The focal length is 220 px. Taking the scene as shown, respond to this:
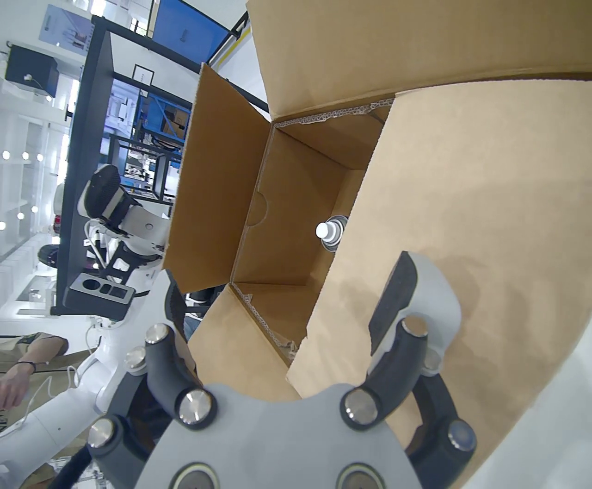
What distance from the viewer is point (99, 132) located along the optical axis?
0.730 metres

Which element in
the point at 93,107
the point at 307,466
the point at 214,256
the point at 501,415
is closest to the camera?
the point at 307,466

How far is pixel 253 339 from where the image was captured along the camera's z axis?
245 mm

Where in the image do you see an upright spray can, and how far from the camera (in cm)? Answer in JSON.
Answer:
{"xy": [326, 230], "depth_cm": 23.5}

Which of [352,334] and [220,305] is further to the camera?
[220,305]

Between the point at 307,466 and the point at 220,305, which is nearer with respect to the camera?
the point at 307,466

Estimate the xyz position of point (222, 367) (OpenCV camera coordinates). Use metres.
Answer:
(-0.072, 0.139, 0.257)

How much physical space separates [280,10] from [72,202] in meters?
0.665

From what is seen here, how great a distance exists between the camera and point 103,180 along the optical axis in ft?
0.746

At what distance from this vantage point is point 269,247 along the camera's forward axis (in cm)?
34.5

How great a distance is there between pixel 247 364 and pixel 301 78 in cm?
29.8

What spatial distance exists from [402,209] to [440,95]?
0.237ft

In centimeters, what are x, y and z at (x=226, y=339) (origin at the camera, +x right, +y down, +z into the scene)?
(-7.1, 11.3, 27.3)

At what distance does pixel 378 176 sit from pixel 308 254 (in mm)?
250

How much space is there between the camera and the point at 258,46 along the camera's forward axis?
242mm

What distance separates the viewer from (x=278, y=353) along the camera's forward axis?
0.216 metres

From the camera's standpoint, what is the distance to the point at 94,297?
0.244 m

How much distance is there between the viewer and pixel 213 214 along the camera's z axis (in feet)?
0.936
